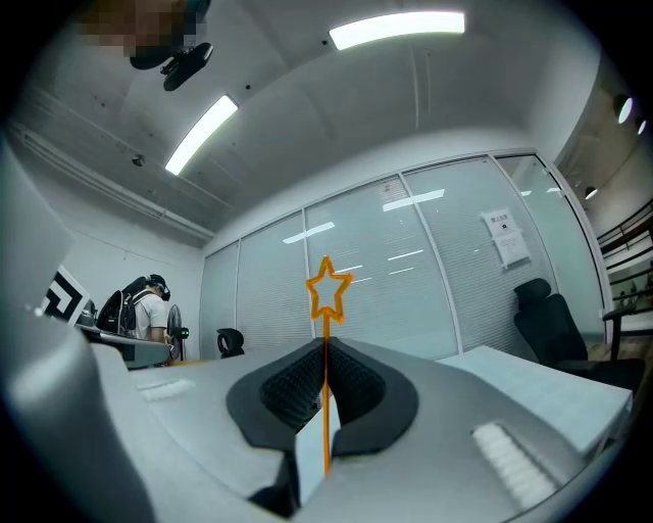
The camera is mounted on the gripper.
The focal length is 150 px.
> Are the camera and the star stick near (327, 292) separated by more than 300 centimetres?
no
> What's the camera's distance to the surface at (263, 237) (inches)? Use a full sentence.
The distance between the lens and the surface at (263, 237) is 76.3 inches.
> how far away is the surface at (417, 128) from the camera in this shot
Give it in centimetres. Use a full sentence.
In camera coordinates, the surface at (417, 128) has a depth of 144.3 centimetres.
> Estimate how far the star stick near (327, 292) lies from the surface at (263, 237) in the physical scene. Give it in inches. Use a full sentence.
In the real scene, the surface at (263, 237) and the star stick near (327, 292) are separated by 46.1 inches, point to point.
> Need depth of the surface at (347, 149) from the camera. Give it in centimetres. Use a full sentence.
In this image, the depth of the surface at (347, 149) is roughly 178.4 centimetres.
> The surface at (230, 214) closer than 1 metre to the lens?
no
